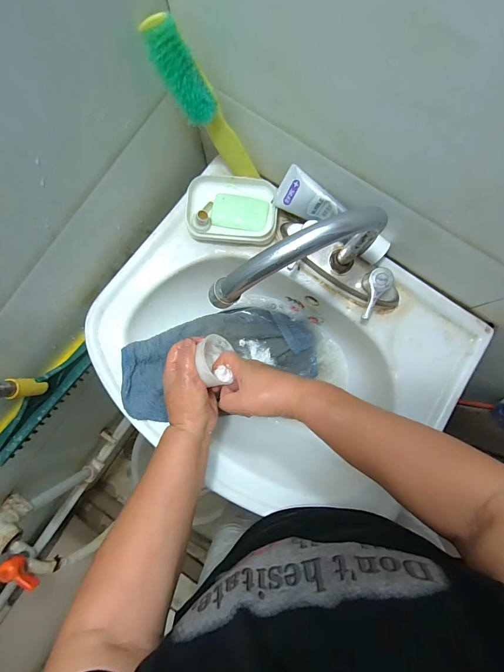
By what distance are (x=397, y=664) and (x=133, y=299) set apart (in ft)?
1.526

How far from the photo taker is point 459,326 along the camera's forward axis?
1.451 feet

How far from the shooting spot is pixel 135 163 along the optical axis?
1.264ft

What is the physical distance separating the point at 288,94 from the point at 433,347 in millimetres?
350

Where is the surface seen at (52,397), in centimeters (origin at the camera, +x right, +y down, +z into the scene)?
(-27.7, 8.5, 46.2)

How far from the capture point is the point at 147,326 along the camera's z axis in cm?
49.0

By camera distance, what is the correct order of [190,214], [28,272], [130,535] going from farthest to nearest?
[190,214] → [28,272] → [130,535]

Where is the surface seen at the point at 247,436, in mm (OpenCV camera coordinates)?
(-7, 149, 494)

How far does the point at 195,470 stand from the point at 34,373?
0.271 metres

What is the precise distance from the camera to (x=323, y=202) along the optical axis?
0.397m

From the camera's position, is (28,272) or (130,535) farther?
(28,272)

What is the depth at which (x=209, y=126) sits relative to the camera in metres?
0.362

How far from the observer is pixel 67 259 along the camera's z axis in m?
0.382

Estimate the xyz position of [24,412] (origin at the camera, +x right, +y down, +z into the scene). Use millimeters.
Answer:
(-298, 100, 435)

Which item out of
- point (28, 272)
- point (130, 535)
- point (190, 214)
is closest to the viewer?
point (130, 535)

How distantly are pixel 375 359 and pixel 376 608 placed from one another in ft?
0.933

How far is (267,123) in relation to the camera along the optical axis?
1.182 feet

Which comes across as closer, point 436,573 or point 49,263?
point 436,573

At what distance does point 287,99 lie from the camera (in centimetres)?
32.0

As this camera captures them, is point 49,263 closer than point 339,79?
No

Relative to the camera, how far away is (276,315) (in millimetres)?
528

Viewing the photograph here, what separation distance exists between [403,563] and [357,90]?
0.354 m

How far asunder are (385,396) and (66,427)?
628mm
